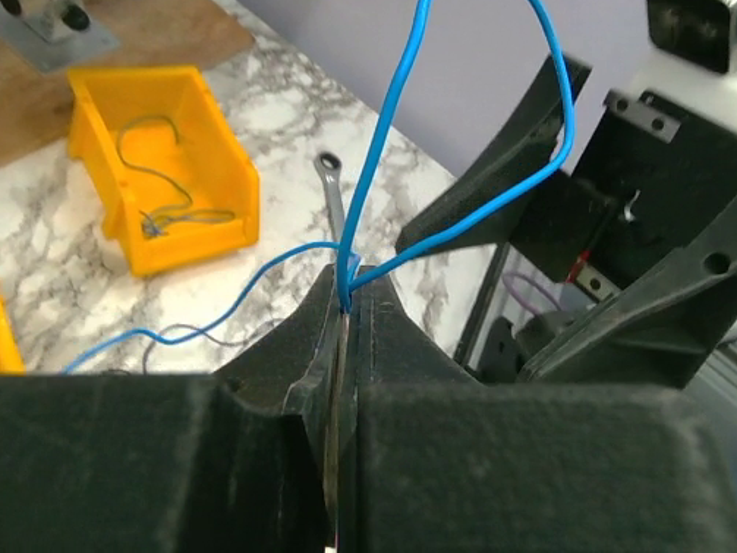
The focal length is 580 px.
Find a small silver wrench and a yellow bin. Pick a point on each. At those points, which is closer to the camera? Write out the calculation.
Small silver wrench: pixel (327, 163), depth ≈ 68.7 cm
Yellow bin: pixel (175, 178), depth ≈ 56.7 cm
Comparison: 56.7 < 68.7
Answer: yellow bin
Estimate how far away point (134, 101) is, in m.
0.54
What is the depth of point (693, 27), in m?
0.23
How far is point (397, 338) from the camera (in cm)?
9.4
